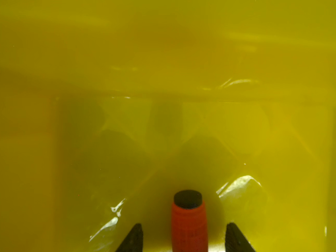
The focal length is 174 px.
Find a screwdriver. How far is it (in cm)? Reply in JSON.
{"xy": [189, 240], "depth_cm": 8.4}
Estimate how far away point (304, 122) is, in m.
0.10
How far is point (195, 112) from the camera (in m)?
0.10
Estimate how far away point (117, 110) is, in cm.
9.3
